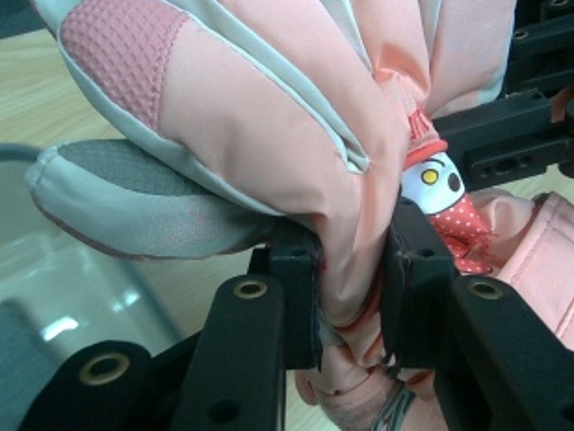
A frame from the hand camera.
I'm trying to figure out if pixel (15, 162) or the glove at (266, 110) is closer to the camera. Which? glove at (266, 110)
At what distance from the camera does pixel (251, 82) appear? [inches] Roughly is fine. 3
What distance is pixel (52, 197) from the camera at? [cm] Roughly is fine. 7
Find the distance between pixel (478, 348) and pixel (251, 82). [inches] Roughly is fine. 2
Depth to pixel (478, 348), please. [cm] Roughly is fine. 6
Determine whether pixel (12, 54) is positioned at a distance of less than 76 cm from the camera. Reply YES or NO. YES
